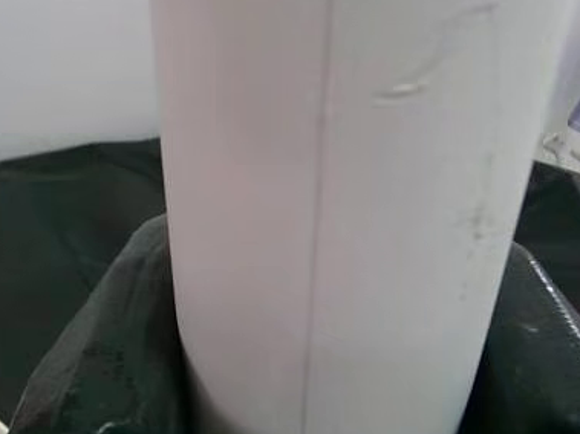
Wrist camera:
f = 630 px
Depth of the leg at [369, 191] from the viewer? Report lengths in inches. -> 2.1 inches.
Is the spot at pixel [501, 155] less than 1 inch away from where the picture was taken? Answer yes or no. -> No.
how far apart the spot at pixel [374, 75] and the spot at pixel [187, 234]
Report lengths in inches. -> 0.9 inches.
How far is the leg at [369, 191] away from the spot at pixel [114, 274]? Report lengths in inches. -> 1.3 inches.
Is distance camera to the spot at pixel [175, 410] smaller than 1.6 inches? Answer yes or no. -> No.
Could you tell me how far apart the spot at pixel [337, 390] and the spot at pixel [175, 410] really are? Report lengths in inches. -> 0.6 inches.
How far do you reckon the spot at pixel [256, 66] is from the spot at pixel [501, 155]? Report lengths in inches. -> 0.9 inches.
